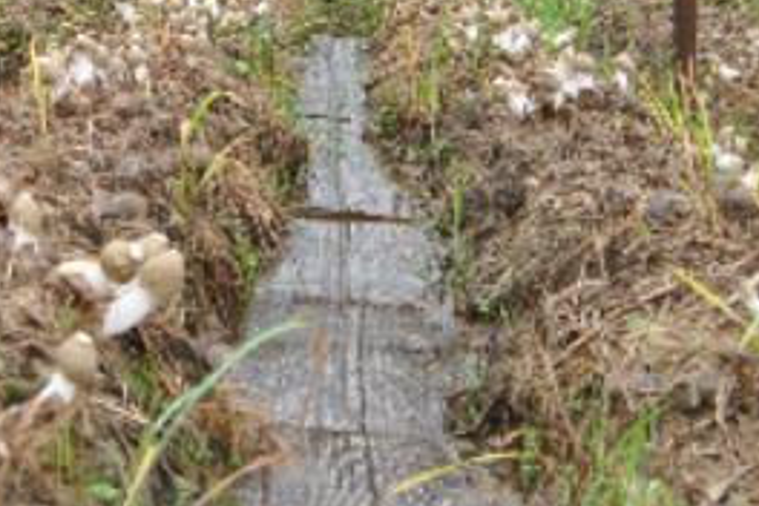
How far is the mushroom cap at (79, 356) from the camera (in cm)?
216.8
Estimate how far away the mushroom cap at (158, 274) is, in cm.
232.4
